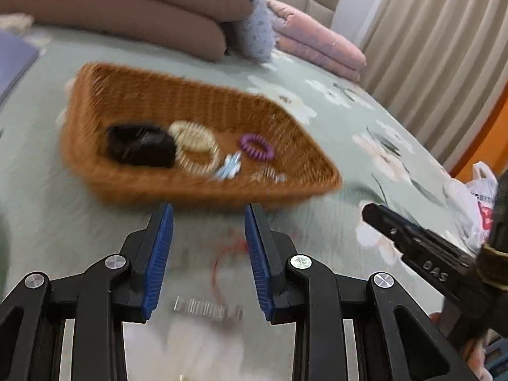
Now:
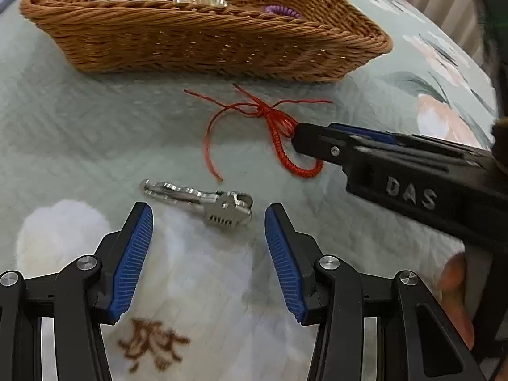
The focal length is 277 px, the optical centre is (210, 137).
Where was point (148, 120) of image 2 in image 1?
hidden
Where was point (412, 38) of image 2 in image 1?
[360, 137]
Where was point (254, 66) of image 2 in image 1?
[235, 205]
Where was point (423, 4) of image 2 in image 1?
[374, 85]
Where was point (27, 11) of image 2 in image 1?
[75, 168]
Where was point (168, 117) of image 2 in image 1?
[177, 251]
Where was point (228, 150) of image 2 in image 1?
[220, 276]
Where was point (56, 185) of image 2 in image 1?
hidden
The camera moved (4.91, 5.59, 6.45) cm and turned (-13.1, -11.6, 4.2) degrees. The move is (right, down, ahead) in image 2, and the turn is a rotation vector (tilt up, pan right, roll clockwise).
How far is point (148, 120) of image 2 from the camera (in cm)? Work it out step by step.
Match in image 1: hidden, so can't triangulate
Depth by eye ≈ 16.5 cm
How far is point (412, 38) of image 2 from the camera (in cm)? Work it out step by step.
Match in image 1: (360, 137)
Lens distortion: too large to triangulate
Depth by eye ≈ 49.2 cm
